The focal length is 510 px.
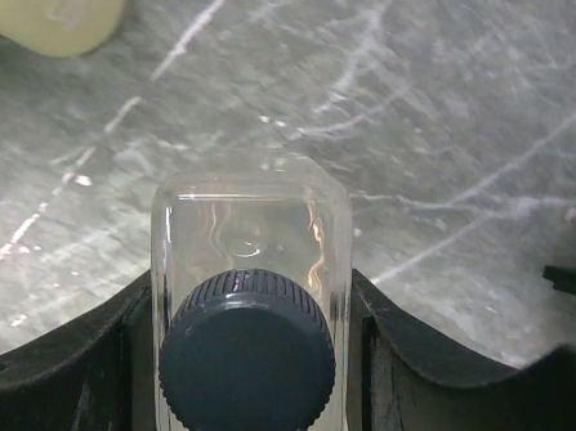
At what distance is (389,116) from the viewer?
322mm

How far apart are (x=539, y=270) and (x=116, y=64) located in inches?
11.92

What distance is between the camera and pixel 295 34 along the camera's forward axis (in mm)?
315

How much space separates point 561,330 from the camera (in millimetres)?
339

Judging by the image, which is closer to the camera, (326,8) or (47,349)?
(47,349)

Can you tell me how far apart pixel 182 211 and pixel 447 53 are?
0.843 ft

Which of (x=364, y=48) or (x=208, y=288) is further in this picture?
(x=364, y=48)

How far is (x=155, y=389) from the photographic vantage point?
125 mm

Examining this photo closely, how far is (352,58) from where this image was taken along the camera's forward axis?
317 mm

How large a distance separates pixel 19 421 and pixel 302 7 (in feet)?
0.988

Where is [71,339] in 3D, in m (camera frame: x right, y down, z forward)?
(-0.038, 0.022, 0.088)

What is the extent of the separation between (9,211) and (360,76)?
0.240 metres

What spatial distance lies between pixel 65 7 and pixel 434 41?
21.4cm

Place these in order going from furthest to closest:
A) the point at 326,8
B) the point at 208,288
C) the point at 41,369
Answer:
the point at 326,8, the point at 208,288, the point at 41,369

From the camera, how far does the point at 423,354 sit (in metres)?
0.085

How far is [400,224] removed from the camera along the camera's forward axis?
32.9 centimetres

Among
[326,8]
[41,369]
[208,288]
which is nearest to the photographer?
[41,369]

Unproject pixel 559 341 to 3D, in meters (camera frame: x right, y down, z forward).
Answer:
(0.181, 0.084, 0.340)

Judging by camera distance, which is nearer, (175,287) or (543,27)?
(175,287)

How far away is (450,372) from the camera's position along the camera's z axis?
74 mm

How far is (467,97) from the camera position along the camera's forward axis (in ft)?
1.056

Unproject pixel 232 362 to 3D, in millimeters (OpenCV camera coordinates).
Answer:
(-11, 28, 97)

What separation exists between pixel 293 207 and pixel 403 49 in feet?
0.774
